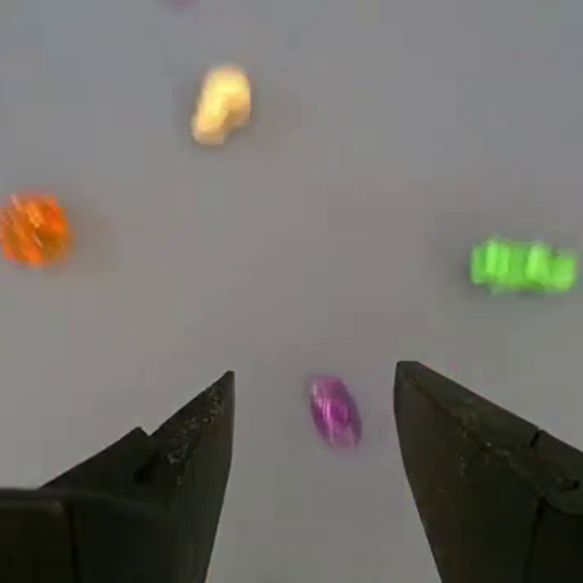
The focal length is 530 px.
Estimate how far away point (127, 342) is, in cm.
17.2
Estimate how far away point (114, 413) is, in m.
0.168
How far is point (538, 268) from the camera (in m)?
0.163
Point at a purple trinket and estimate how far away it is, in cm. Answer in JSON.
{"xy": [331, 410], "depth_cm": 16.5}
